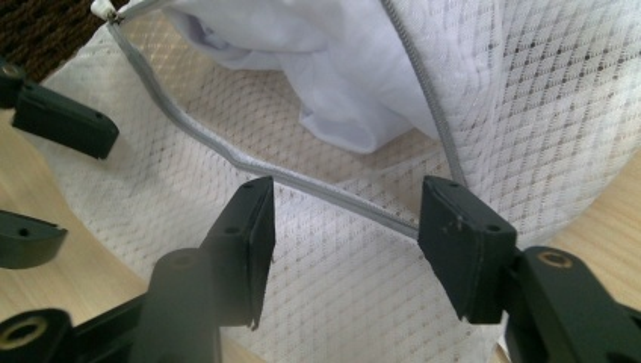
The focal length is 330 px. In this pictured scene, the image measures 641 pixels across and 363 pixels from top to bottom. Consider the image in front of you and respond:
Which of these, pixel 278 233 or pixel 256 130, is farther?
pixel 256 130

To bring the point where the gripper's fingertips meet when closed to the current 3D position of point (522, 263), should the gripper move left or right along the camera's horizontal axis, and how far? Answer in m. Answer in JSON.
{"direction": "right", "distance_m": 0.032}

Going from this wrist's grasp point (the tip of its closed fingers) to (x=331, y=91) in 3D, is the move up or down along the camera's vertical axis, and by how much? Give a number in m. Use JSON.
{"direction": "up", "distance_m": 0.051}

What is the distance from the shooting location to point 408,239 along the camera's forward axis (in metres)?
0.146

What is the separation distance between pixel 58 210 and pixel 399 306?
20.6 centimetres

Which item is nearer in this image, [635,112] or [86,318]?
[635,112]

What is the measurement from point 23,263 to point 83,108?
0.074 m

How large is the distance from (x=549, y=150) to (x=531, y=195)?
0.020m

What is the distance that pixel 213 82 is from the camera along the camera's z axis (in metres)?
0.215

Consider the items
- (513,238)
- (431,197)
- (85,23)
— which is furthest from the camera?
(85,23)

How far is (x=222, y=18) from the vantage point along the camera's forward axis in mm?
154

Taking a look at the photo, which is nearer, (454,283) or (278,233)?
(454,283)

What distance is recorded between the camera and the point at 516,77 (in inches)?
5.34

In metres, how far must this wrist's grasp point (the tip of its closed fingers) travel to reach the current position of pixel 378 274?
0.053

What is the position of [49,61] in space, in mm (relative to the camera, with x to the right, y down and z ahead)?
(-192, -85, 232)

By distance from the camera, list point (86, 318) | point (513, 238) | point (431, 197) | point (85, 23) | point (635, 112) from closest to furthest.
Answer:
1. point (513, 238)
2. point (431, 197)
3. point (635, 112)
4. point (86, 318)
5. point (85, 23)

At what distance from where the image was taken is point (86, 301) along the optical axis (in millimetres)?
177

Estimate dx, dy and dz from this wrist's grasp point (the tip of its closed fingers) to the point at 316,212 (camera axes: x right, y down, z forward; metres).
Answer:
(-0.010, 0.009, 0.048)

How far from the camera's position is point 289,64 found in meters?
0.176

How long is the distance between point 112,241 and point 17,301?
0.063m

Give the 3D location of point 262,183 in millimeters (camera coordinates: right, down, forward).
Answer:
(-18, 1, 100)

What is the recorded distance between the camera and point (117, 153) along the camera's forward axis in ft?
0.632

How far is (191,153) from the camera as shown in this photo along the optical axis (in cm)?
19.8

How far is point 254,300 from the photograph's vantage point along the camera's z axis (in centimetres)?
7.7

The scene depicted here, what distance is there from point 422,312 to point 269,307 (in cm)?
7.1

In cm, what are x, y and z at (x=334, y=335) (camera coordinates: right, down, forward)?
(0.7, 7.1, 15.0)
